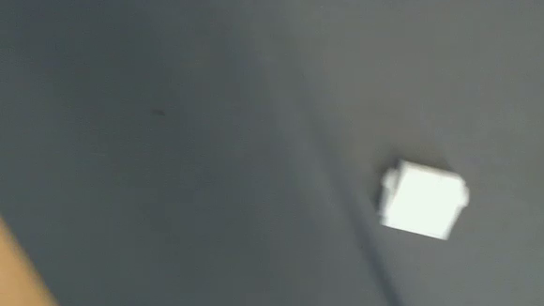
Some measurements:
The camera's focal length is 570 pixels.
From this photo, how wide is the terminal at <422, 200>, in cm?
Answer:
3.5 centimeters.
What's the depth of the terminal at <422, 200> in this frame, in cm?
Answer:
21.7 centimeters.
